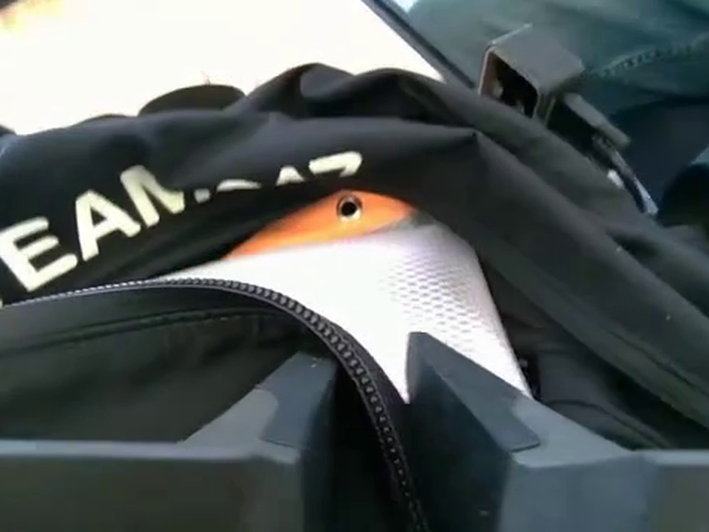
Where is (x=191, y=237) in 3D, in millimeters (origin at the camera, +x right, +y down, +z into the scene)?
(-50, -9, 144)

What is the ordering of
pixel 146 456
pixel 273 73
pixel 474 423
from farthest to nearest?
pixel 273 73 > pixel 474 423 > pixel 146 456

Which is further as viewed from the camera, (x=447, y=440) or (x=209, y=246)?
(x=209, y=246)

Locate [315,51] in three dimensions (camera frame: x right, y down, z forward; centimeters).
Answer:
(-3.1, -16.6, 37.2)

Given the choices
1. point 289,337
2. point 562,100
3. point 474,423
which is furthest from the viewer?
point 562,100

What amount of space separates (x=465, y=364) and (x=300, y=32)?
0.369m

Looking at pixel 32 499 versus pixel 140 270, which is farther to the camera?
pixel 140 270

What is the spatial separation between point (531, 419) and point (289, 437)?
0.033 m

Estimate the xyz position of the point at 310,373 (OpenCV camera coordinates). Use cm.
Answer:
(-0.7, 1.8, 8.0)

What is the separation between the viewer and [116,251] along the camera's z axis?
0.139 m

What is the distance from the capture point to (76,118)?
0.389 metres

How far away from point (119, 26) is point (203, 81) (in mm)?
140

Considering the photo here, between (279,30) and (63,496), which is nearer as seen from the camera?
(63,496)

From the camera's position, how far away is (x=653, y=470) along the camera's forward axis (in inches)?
1.48

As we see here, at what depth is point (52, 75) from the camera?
42.4 cm

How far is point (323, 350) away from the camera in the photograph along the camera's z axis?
92 millimetres

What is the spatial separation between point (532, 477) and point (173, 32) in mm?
471

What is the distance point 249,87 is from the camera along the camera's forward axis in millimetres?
367

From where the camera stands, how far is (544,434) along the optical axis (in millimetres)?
62

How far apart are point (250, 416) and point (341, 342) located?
0.095 feet

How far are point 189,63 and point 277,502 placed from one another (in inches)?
16.54

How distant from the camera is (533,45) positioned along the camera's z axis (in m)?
0.251

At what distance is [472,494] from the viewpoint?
72 millimetres
